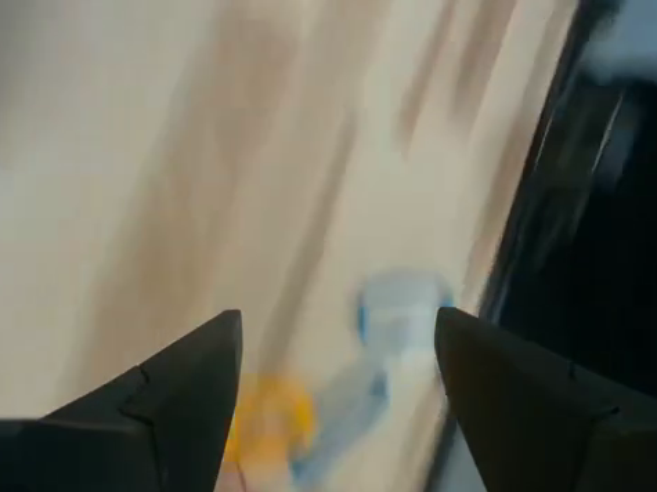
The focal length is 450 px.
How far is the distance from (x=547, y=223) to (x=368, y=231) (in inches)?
5.10

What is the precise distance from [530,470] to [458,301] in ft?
0.809

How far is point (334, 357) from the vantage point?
0.270m

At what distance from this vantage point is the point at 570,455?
0.209 ft

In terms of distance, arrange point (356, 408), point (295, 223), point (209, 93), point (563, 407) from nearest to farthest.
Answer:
1. point (563, 407)
2. point (209, 93)
3. point (295, 223)
4. point (356, 408)

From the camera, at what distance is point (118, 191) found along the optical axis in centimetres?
21.1

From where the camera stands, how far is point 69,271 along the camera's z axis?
203 millimetres

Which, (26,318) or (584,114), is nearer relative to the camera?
(26,318)

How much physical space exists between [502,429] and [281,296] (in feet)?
0.597

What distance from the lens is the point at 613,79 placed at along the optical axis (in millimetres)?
373

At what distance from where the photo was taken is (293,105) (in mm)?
251

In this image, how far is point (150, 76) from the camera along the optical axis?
21.5 centimetres

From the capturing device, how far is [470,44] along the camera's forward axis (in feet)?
1.012

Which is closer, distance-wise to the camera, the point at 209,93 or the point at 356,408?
the point at 209,93

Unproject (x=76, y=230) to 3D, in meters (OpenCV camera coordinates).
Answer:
(-0.118, -0.007, 0.203)

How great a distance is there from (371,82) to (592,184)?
0.514ft

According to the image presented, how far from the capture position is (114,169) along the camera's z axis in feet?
0.688

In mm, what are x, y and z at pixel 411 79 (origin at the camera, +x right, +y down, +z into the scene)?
(52, -105, 287)

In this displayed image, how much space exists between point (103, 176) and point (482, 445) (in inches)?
7.73

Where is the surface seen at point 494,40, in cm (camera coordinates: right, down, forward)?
(11.5, -14.3, 31.8)

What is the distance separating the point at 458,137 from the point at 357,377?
6.78 inches

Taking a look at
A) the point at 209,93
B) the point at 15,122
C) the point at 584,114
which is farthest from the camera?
the point at 584,114

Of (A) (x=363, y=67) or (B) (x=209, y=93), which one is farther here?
(A) (x=363, y=67)
